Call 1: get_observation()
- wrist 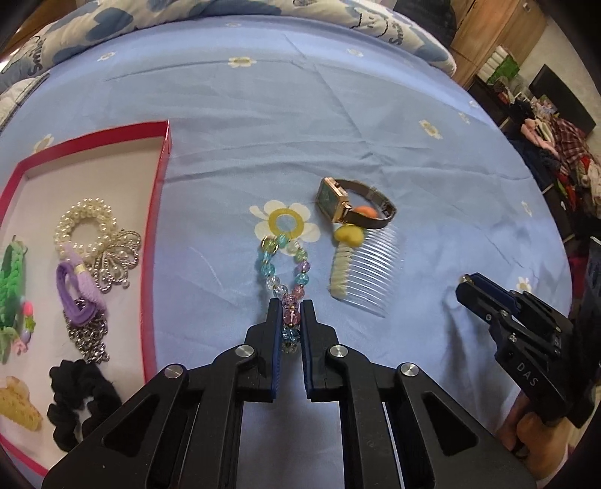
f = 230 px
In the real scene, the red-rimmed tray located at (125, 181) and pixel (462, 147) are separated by 51.2 centimeters, point to point.
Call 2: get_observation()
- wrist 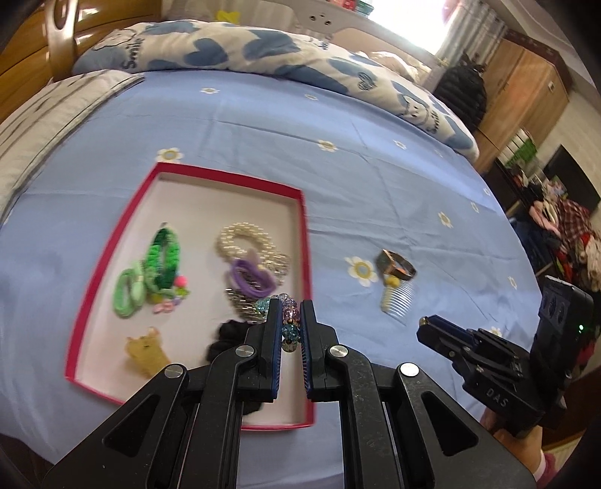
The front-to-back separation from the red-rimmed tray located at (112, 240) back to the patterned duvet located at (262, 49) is 39.3 centimeters.
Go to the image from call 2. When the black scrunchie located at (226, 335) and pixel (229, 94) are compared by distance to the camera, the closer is the black scrunchie located at (226, 335).
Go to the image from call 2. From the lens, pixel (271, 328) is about 9.0 centimeters away.
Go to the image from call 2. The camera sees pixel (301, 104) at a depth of 57.5 centimeters.
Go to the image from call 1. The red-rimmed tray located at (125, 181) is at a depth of 15.1 centimeters.
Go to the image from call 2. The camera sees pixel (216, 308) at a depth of 21.2 centimeters.
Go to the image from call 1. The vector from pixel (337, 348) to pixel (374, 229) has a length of 11.2 centimeters.
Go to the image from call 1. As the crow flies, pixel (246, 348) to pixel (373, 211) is 15.1 centimeters.
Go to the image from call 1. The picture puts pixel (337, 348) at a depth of 7.8 centimeters.
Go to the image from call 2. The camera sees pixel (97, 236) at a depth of 20.4 centimeters.
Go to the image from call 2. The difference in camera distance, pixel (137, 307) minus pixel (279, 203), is -14.4 centimeters.
